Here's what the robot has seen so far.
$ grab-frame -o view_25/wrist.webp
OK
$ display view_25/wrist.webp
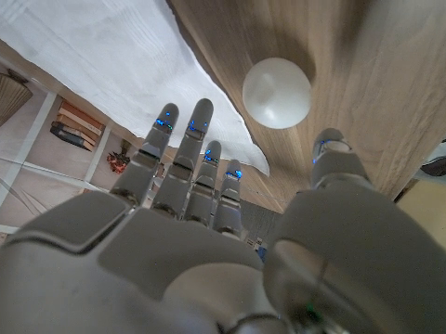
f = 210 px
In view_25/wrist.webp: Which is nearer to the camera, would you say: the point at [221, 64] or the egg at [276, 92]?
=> The egg at [276, 92]
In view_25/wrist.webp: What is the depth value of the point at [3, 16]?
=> 0.250 m
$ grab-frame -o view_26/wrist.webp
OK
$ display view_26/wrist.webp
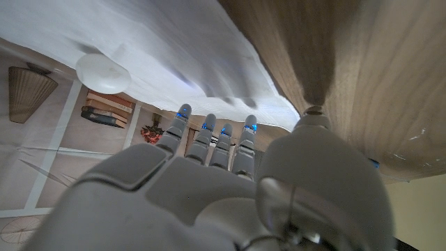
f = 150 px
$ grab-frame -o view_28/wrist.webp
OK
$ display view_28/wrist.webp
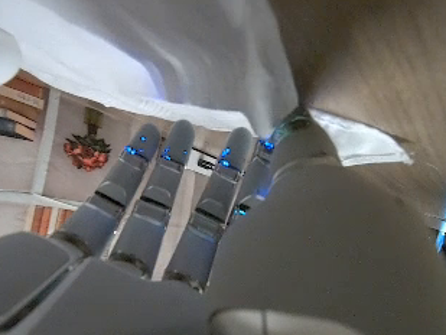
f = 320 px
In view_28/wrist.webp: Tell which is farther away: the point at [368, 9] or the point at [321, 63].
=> The point at [321, 63]
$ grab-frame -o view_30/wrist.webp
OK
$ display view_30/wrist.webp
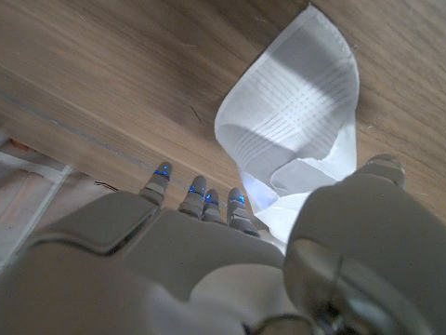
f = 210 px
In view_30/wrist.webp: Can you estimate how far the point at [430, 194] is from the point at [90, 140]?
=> 0.446 m
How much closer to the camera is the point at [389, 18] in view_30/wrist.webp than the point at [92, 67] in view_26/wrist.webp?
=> 0.072 m
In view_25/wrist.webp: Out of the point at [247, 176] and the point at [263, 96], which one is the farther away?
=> The point at [247, 176]
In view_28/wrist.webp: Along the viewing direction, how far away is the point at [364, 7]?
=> 0.076 m
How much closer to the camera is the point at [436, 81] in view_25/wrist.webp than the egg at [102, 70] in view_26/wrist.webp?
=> 0.035 m
